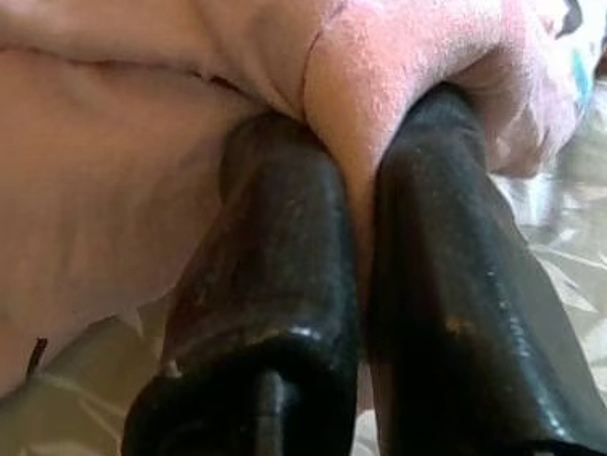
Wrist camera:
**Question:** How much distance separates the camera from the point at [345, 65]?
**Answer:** 7.0 cm.

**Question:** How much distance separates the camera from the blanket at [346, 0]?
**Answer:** 7.4 cm.

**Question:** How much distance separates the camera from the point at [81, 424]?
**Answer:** 30.9 cm.

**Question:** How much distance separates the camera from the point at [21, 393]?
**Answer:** 31.1 cm.

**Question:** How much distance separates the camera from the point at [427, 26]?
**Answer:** 7.4 cm.

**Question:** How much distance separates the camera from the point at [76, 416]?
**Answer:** 31.0 cm.

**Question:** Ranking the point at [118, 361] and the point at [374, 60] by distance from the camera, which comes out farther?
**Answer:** The point at [118, 361].

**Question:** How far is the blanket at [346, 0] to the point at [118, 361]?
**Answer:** 27.2 cm.

